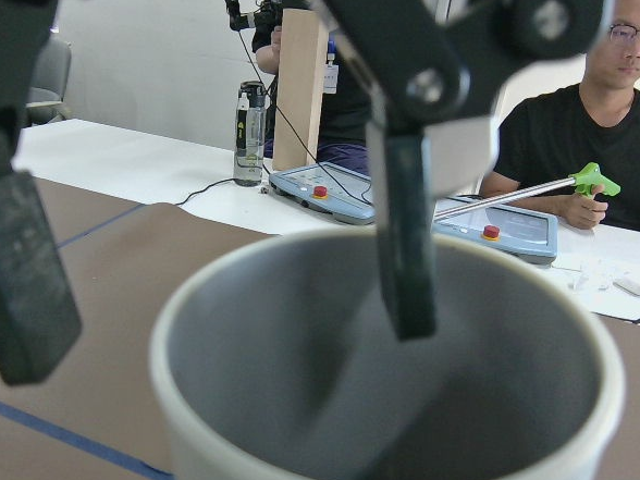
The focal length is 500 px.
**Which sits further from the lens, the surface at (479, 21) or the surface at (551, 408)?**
the surface at (551, 408)

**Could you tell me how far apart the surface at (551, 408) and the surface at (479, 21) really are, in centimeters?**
8.2 cm

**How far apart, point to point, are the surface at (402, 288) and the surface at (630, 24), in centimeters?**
132.2 cm

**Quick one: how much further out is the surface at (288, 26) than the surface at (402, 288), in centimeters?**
109.8 cm

